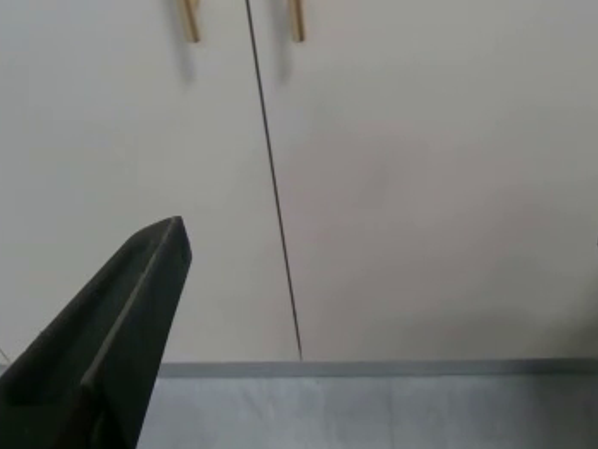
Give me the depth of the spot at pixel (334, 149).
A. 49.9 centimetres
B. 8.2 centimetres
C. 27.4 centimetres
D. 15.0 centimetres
A
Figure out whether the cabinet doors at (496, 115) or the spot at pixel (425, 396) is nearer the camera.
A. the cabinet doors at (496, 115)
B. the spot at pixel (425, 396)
A
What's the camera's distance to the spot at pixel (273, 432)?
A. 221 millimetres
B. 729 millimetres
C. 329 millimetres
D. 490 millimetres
B
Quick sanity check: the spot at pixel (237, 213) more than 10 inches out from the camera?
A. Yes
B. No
A
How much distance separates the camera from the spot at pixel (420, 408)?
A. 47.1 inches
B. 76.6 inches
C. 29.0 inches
C
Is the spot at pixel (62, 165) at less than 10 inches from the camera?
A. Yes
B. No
B
